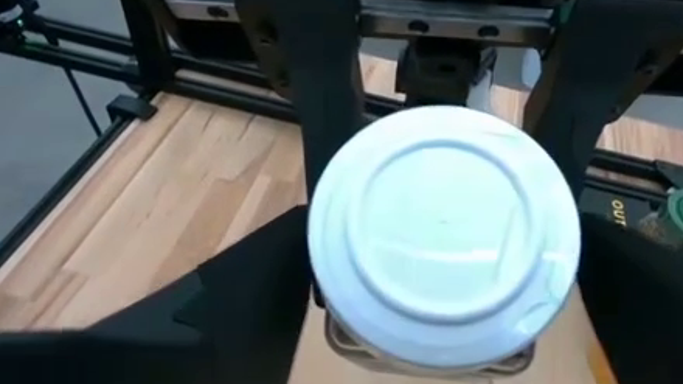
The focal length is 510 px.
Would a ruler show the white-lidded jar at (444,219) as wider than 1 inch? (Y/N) Y
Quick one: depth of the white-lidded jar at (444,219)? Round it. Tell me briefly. The distance from the camera to the white-lidded jar at (444,219) is 3 inches.
